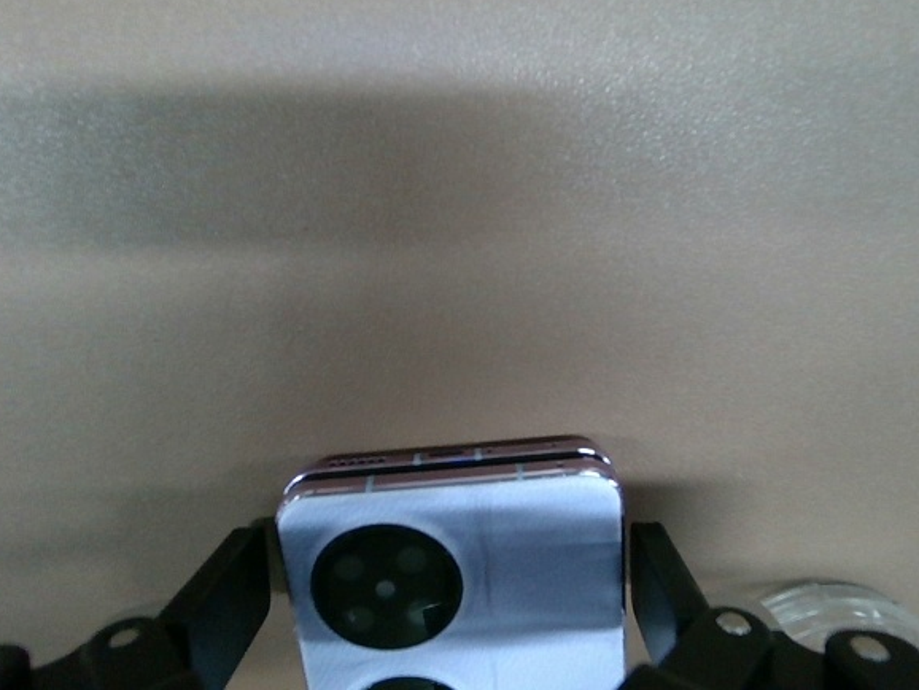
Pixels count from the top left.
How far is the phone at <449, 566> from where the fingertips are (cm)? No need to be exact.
around 3 cm

